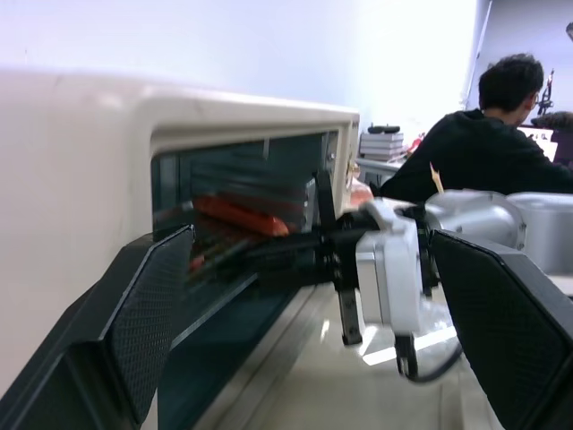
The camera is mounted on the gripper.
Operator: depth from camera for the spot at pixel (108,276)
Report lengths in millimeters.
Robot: Estimated at 69 mm.
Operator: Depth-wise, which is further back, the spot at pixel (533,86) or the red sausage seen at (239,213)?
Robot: Farther: the spot at pixel (533,86)
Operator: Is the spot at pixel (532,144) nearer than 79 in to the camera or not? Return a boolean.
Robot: true
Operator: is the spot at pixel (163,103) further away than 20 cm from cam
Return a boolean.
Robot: false
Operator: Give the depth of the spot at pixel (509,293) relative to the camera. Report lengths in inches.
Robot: Close to 2.7 in.
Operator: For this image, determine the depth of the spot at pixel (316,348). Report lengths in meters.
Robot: Somewhere near 0.295 m.
